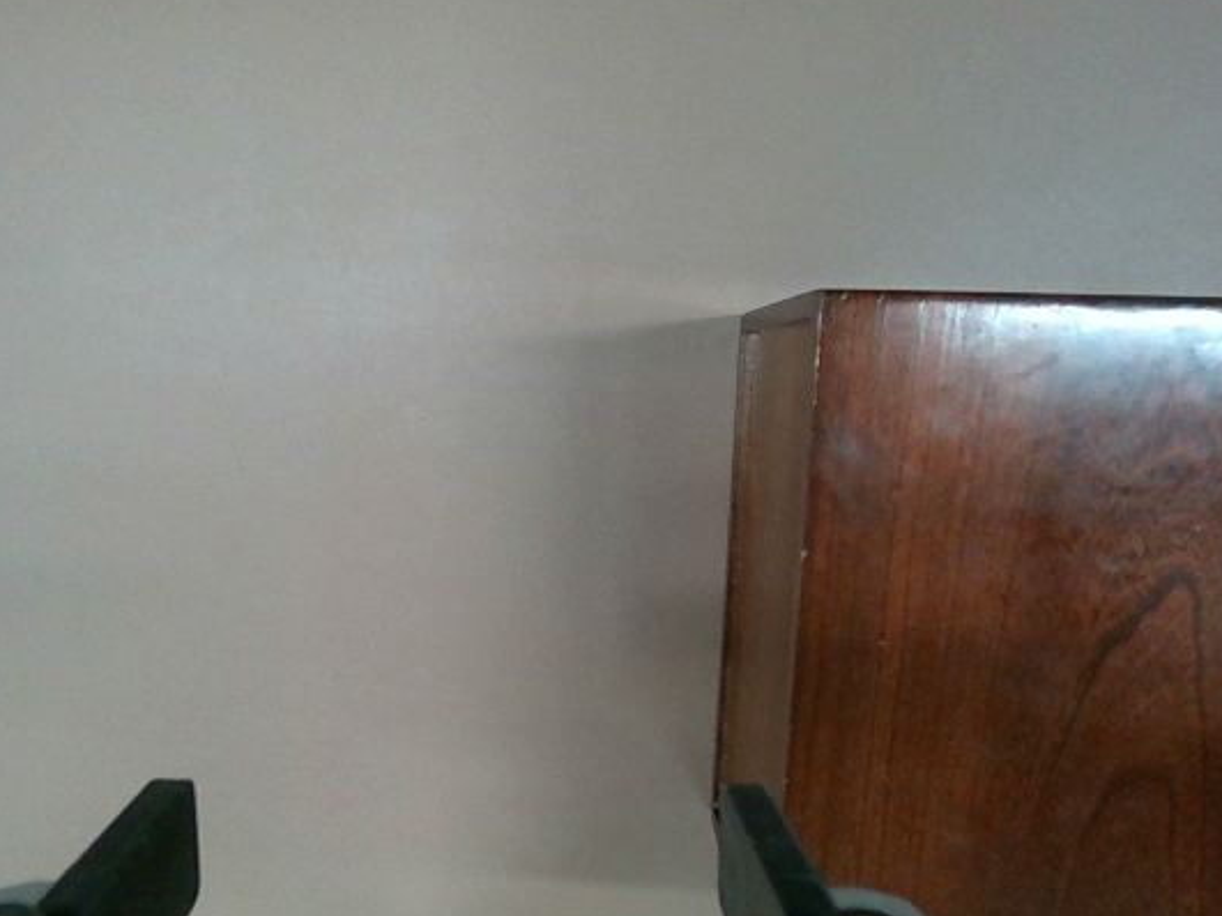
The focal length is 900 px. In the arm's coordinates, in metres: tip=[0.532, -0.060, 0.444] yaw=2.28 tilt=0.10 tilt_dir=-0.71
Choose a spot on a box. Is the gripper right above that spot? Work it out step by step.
Box: at (1011, 624)
Going straight down, the gripper lands at: (563, 516)
Error right in the picture ≈ 0.202 m
Error up in the picture ≈ -0.021 m
Picture right, in the arm's axes = (cos(yaw), sin(yaw)) = (cos(2.28), sin(2.28)) = (-0.651, 0.759)
Picture up, in the arm's axes = (-sin(yaw), cos(yaw)) = (-0.759, -0.651)
Move = error right * picture right + error up * picture up = 0.202 * (-0.651, 0.759) + (-0.021) * (-0.759, -0.651) = (-0.116, 0.167) m
New position = tip + move = (0.532, -0.060) + (-0.116, 0.167) = (0.416, 0.107) m
Distance to move = sqrt((-0.116)^2 + 0.167^2) = 0.203 m
Lined up (within 0.02 m)? 0.203 >= 0.02, so no
